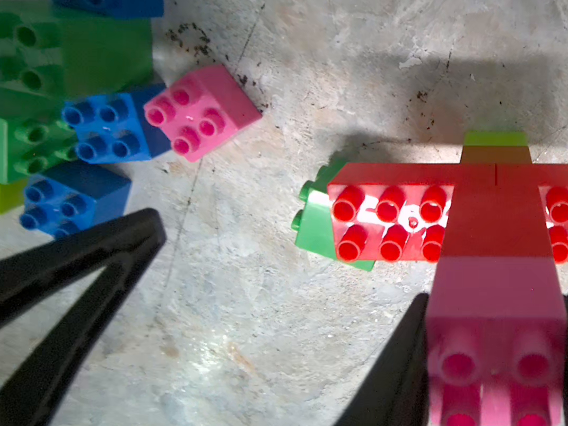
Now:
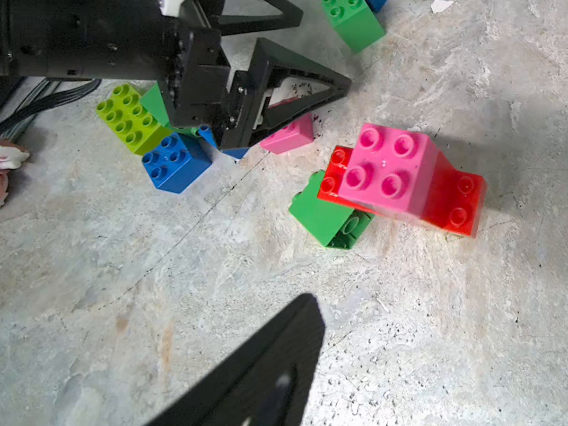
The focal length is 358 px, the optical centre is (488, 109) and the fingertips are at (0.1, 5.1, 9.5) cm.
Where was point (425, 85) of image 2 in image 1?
out of view
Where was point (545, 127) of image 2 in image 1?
out of view
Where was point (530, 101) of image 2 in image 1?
out of view
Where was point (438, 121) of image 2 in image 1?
[445, 41]
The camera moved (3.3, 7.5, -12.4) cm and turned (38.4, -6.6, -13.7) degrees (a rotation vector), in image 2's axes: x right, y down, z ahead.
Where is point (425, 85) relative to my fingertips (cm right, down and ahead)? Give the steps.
Same point in image 1: out of view, so can't triangulate
Depth ~ 29.9 cm
Right of the camera = (x - centre x) * depth / focal length = (425 - 488) * 29.9 / 358 = -5.3 cm
Down from the camera = (y - centre y) * depth / focal length = (85 - 109) * 29.9 / 358 = -2.0 cm
Offset = (right, down, depth) - fingertips = (-5.3, -2.0, 29.9) - (0.1, 5.1, 9.5) = (-5.4, -7.1, 20.4) cm
Between the fingers? no
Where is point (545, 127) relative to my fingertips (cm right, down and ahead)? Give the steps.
Same point in image 1: out of view, so can't triangulate
Depth ~ 27.5 cm
Right of the camera = (x - centre x) * depth / focal length = (545 - 488) * 27.5 / 358 = 4.4 cm
Down from the camera = (y - centre y) * depth / focal length = (127 - 109) * 27.5 / 358 = 1.4 cm
Offset = (right, down, depth) - fingertips = (4.4, 1.4, 27.5) - (0.1, 5.1, 9.5) = (4.3, -3.7, 18.0) cm
Between the fingers? no
